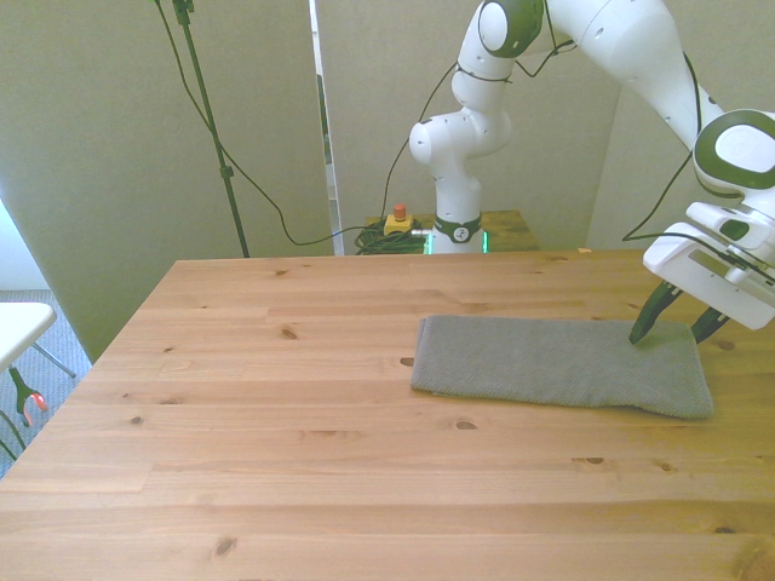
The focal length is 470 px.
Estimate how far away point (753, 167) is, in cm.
56.5
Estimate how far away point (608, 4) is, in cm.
64.5
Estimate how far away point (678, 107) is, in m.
0.707
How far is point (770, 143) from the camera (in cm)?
55.4
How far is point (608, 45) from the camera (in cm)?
65.9
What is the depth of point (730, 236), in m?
0.576
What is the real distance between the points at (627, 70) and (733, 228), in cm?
27.0
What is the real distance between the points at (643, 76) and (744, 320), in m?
0.370
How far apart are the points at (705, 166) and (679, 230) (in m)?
0.087
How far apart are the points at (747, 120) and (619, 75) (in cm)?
18.7
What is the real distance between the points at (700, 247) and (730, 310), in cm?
11.0
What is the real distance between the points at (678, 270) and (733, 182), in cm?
12.3
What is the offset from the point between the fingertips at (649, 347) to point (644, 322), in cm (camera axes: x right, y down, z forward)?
-2.4, -3.9, -3.1
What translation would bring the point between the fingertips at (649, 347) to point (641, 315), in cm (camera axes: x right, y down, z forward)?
-2.3, -4.9, -1.9
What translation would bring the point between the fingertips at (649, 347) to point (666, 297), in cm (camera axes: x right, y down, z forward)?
-0.5, -7.5, -5.0
